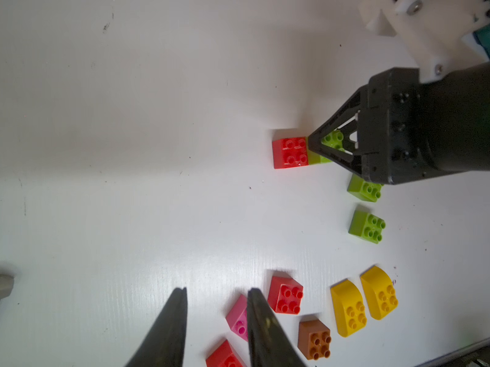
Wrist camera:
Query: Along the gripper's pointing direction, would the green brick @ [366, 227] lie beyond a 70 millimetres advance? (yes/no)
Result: yes
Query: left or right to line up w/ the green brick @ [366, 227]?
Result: right
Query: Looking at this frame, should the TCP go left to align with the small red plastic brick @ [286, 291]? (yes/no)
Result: no
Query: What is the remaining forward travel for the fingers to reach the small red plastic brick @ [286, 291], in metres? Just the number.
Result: 0.095
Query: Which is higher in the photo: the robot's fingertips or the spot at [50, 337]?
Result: the robot's fingertips
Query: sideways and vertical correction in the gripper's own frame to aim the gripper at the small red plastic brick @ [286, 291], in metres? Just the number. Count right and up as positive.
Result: 0.079, -0.122
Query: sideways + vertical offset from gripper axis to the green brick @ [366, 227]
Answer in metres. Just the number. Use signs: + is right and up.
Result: 0.196, -0.082
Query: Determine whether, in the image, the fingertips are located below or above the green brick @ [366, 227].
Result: below
